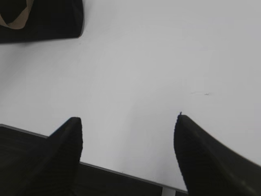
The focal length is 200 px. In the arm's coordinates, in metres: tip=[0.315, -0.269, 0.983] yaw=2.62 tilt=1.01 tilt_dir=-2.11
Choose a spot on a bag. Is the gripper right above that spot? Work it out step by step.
Bag: pixel (44, 19)
Spot straight below the gripper: (124, 186)
Offset right in the picture ≈ -0.162 m
Offset up in the picture ≈ 0.306 m
Picture right, in the arm's axes = (cos(yaw), sin(yaw)) = (cos(2.62), sin(2.62)) = (-0.867, 0.498)
Picture up, in the arm's axes = (-sin(yaw), cos(yaw)) = (-0.498, -0.867)
Move = offset right × picture right + offset up × picture up = -0.162 × (-0.867, 0.498) + 0.306 × (-0.498, -0.867) = (-0.012, -0.346) m
Goal = tip + move = (0.315, -0.269) + (-0.012, -0.346) = (0.303, -0.615) m
Length of the move = √((-0.012)² + (-0.346)²) = 0.346 m
Lined up (within 0.02 m)? 0.346 ≥ 0.02, so no
